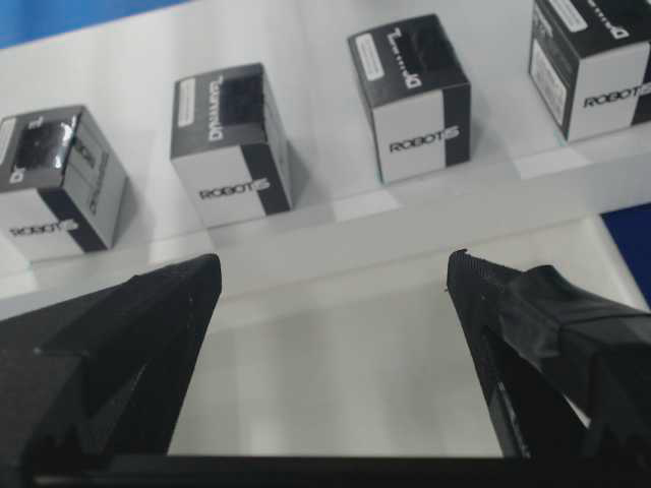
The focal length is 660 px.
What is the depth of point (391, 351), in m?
0.380
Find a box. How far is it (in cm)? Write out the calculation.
Position in the image: (414, 85)
Edges: (398, 21), (434, 169)
Size in the image = sqrt((434 - 398)^2 + (169 - 21)^2) = 152 px
Physical size: about 7.8 cm
Distance = focal length * physical size / size in the image = 660 * 7.8 / 152 = 33.9 cm
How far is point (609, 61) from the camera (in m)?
0.309
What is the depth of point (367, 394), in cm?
36.7
